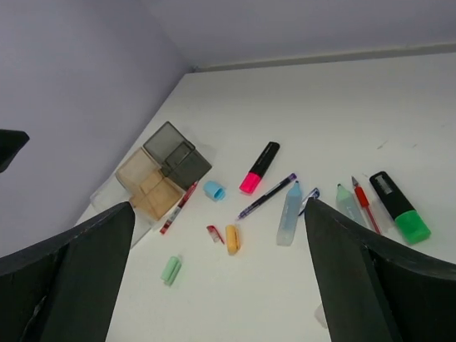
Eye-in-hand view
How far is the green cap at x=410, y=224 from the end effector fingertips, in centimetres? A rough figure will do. 31 cm.
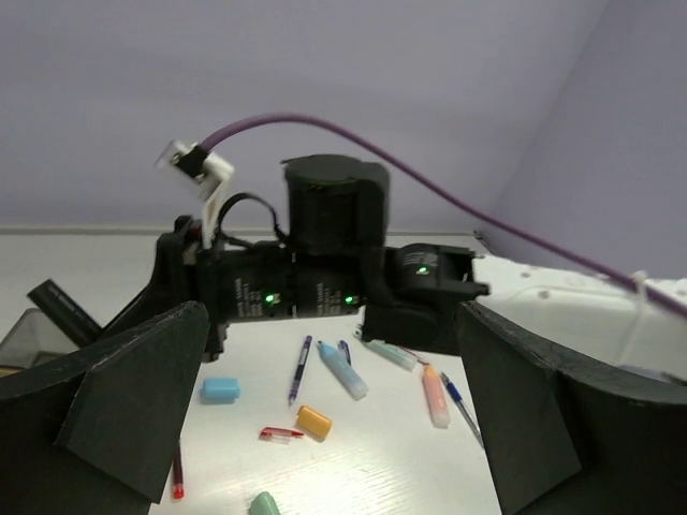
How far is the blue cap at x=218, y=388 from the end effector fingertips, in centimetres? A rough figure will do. 40 cm.
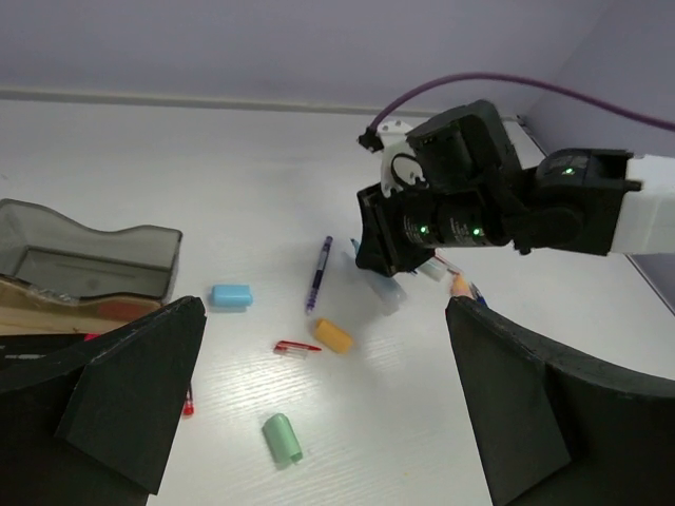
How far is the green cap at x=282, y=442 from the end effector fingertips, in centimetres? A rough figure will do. 27 cm.
